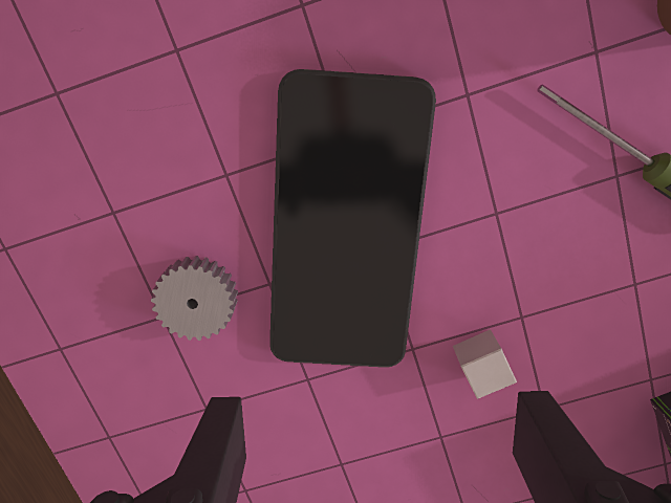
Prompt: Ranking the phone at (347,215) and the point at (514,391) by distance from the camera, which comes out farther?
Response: The point at (514,391).

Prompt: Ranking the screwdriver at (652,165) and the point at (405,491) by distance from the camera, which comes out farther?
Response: The point at (405,491).

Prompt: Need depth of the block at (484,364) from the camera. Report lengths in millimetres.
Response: Roughly 276 mm.

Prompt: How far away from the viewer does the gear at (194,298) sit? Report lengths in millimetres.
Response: Roughly 272 mm.

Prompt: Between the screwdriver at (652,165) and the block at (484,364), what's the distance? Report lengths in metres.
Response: Roughly 0.119 m.

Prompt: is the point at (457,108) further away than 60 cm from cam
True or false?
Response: False.

